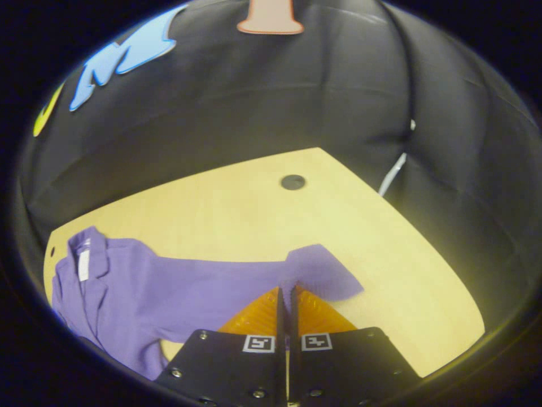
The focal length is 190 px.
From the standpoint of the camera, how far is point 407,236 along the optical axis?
0.228m

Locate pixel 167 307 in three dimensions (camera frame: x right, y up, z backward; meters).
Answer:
(-0.136, -0.145, -0.173)

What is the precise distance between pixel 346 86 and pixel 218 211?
18.45 inches

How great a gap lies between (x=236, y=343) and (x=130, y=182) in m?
0.519

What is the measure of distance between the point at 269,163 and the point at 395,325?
0.450 meters

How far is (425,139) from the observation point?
0.356 metres

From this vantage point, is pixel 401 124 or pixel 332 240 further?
pixel 401 124

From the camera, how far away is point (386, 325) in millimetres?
133

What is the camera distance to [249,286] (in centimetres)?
19.3

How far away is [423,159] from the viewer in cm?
38.8

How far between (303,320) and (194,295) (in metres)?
0.162

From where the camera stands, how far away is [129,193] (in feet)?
1.384

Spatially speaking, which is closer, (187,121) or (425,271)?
(425,271)

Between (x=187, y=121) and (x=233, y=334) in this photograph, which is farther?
(x=187, y=121)

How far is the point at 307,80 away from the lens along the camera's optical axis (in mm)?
361

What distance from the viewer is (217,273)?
0.699 ft

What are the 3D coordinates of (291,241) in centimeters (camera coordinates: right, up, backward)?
(2.9, -6.0, -25.7)
